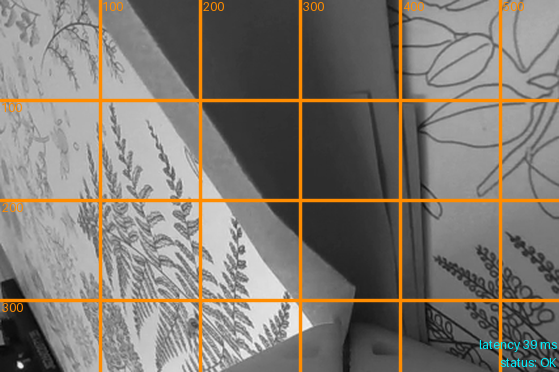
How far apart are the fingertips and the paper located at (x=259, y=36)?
5.7 cm
